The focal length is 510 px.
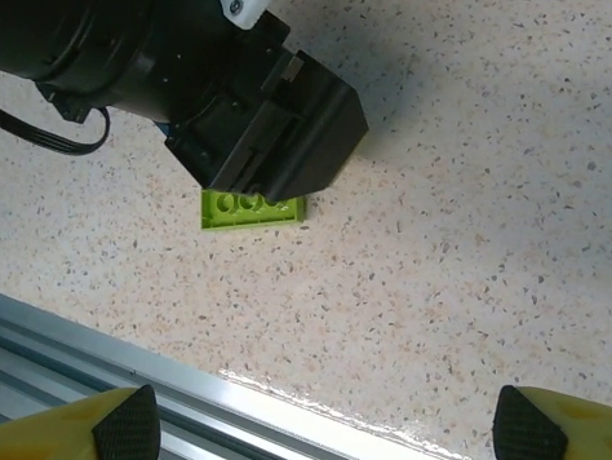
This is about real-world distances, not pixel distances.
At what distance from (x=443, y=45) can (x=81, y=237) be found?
10.69 inches

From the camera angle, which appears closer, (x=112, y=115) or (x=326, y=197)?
(x=326, y=197)

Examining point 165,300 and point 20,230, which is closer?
point 165,300

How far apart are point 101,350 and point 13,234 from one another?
0.126m

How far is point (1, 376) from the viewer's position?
383 mm

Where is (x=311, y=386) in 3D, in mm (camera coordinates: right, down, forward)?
(3, 86, 276)

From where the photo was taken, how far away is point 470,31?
261mm

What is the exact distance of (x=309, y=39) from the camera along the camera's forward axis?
0.990 ft

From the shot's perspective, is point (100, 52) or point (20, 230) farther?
point (20, 230)

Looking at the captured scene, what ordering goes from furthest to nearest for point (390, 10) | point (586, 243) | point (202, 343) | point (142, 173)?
point (142, 173)
point (202, 343)
point (390, 10)
point (586, 243)

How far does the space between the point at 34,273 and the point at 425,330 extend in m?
0.291

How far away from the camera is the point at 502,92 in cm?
25.1

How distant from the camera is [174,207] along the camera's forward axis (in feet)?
1.081

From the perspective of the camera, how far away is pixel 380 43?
0.282m

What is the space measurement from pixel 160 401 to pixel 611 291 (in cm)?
26.2

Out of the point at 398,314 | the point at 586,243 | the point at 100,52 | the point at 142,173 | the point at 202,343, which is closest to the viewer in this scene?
the point at 100,52

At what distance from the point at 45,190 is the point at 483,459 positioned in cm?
34.5

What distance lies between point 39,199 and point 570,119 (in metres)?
0.361

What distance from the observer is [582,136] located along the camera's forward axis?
0.765ft

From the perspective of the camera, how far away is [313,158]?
21.7 cm

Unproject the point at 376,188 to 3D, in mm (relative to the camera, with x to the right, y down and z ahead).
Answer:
(38, -23, 274)

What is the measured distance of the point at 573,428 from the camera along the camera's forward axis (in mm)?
70

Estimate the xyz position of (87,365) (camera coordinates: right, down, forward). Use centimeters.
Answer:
(-15.1, 9.3, 35.2)
